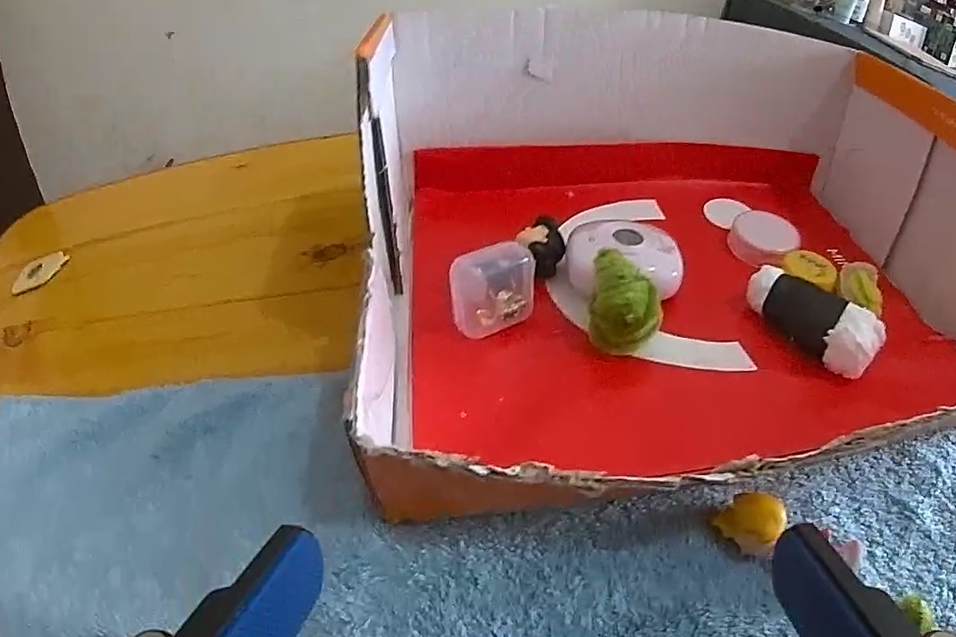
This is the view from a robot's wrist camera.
If the green yarn ball got shoved away from the black-and-white roll, would it move to the right from the camera's view?
no
If the black-and-white roll were pushed directly toward the centre of the photo, which way would it move in the image, left or right?
left
In a 1x2 grid whose cells are indexed by increasing x, which cell contains the cardboard box at (x=635, y=48), column 0 or column 1?
column 1
Which direction, left or right, would you tug the green yarn ball to get it farther from the middle of the image?
right
